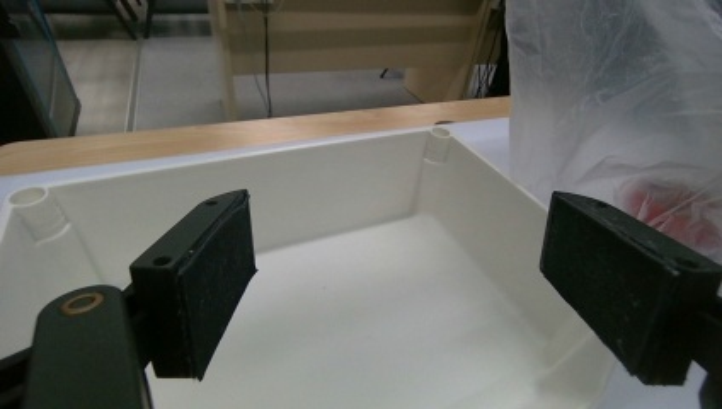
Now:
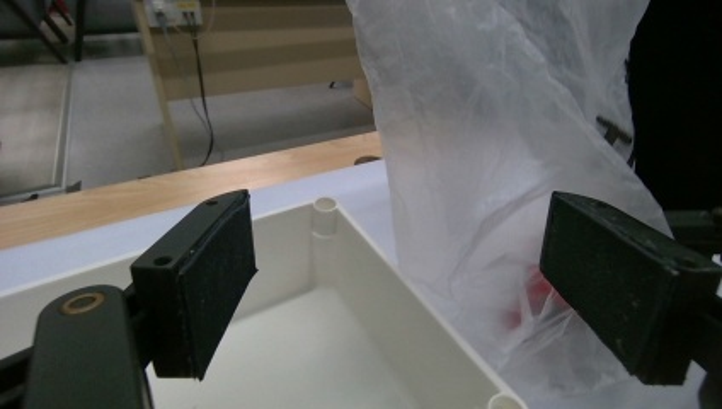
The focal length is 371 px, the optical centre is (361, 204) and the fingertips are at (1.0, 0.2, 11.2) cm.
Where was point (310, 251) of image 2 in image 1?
[418, 177]
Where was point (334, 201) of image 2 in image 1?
[447, 131]
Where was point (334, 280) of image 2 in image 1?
[438, 208]
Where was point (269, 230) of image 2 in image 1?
[376, 154]
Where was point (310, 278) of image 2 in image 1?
[412, 205]
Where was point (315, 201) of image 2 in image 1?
[432, 129]
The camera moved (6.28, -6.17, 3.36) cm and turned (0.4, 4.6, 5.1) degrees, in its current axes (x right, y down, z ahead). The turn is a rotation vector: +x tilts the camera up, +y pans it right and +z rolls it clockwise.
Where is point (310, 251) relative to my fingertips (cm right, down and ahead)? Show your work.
In image 1: (418, 177)
Lens distortion: small
With the camera's turn undone = (418, 177) rotated by (-0.4, -4.6, -5.1) degrees = (385, 176)
Parallax in x = 385 - 310 = 75 px
Pixels from centre = 385 - 361 = 24 px
Depth = (focal length * move right - pixels from centre * move ahead) / parallax = (371 * 6.28 - 24 * 3.36) / 75 = (2329.88 - 80.64) / 75 = 2249.24 / 75 = 30.0 cm
Right of the camera = (x - centre x) * depth / focal length = (310 - 361) * 30.0 / 371 = -4.1 cm
Down from the camera = (y - centre y) * depth / focal length = (251 - 204) * 30.0 / 371 = 3.8 cm
From the fingertips = (right, down, depth) - fingertips = (-4.1, 3.8, 30.0) - (1.0, 0.2, 11.2) = (-5.1, 3.6, 18.8) cm
Between the fingers? no
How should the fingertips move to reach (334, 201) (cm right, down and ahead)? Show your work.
In image 1: (447, 131)
Lens distortion: small
With the camera's turn undone = (447, 131) rotated by (-0.4, -4.6, -5.1) degrees = (410, 129)
Parallax in x = 410 - 334 = 76 px
Pixels from centre = 410 - 361 = 49 px
Depth = (focal length * move right - pixels from centre * move ahead) / parallax = (371 * 6.28 - 49 * 3.36) / 76 = (2329.88 - 164.64) / 76 = 2165.24 / 76 = 28.5 cm
Right of the camera = (x - centre x) * depth / focal length = (334 - 361) * 28.5 / 371 = -2.1 cm
Down from the camera = (y - centre y) * depth / focal length = (201 - 204) * 28.5 / 371 = -0.2 cm
From the fingertips = (right, down, depth) - fingertips = (-2.1, -0.2, 28.5) - (1.0, 0.2, 11.2) = (-3.1, -0.4, 17.3) cm
Between the fingers? no
